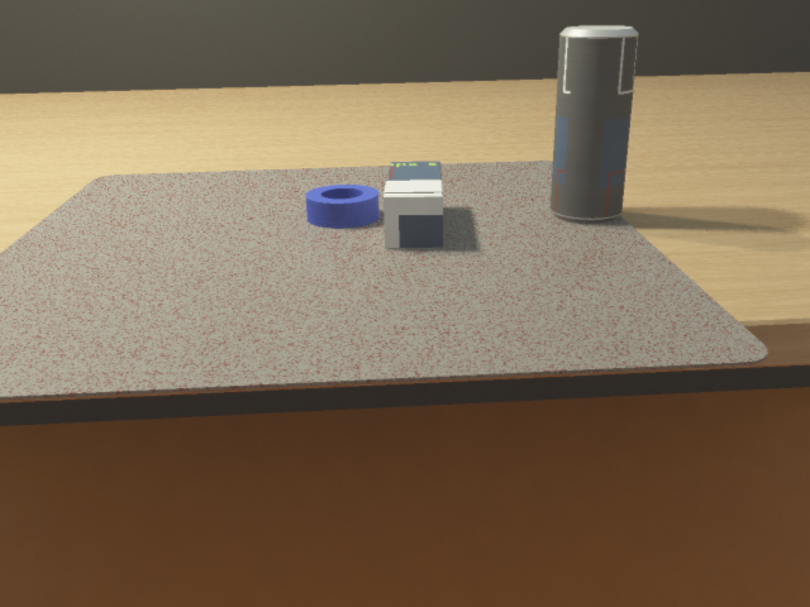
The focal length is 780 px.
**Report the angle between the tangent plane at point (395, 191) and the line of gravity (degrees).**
about 88°

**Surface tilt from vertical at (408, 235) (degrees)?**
about 0°

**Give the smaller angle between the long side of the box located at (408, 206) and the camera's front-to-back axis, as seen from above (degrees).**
about 2°

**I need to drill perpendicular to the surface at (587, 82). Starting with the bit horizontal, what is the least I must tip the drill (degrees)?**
about 0°

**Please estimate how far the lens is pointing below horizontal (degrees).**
about 23°

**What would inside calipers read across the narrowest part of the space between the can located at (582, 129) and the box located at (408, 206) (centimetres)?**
about 8 cm

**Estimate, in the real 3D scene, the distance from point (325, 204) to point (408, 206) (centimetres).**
about 8 cm

